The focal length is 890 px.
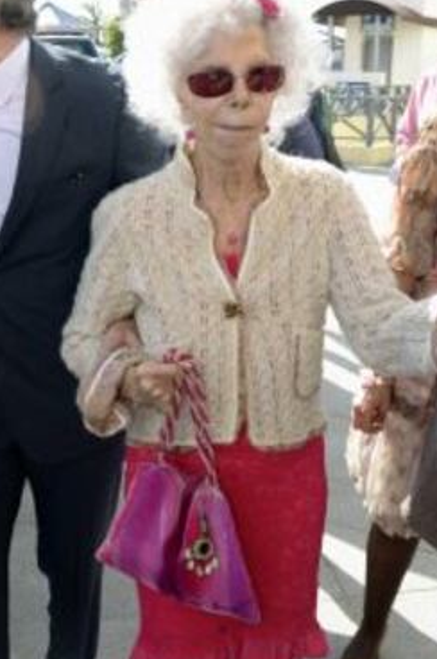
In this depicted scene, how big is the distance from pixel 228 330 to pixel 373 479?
38.8 inches

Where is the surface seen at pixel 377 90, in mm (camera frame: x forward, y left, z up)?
(24137, -4140, 6261)

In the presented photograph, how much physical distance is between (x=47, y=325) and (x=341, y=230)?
2.22ft

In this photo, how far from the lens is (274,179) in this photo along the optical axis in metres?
1.75

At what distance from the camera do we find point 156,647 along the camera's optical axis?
1893 millimetres

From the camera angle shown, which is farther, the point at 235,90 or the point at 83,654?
the point at 83,654

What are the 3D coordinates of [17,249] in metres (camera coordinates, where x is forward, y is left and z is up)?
(1.90, 0.43, 0.17)

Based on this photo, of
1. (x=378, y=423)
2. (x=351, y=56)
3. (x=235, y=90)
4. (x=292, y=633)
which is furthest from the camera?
(x=351, y=56)

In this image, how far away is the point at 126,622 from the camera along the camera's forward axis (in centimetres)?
305

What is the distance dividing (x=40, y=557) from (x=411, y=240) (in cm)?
127

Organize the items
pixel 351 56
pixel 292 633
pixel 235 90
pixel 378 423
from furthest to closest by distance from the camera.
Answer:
pixel 351 56 → pixel 378 423 → pixel 292 633 → pixel 235 90

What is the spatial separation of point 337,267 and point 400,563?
4.00ft

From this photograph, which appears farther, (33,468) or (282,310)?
(33,468)

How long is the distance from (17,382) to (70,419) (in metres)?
0.16

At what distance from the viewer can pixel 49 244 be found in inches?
75.4

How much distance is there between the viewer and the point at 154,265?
1725 millimetres

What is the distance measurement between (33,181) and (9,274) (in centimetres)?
21

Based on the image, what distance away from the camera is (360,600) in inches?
126

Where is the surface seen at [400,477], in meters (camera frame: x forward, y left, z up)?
(2.41, -0.49, -0.40)

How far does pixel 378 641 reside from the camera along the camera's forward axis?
275 cm

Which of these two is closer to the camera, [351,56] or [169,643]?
[169,643]

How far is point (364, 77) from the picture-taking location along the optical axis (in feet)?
92.7

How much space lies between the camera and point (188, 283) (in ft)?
5.60
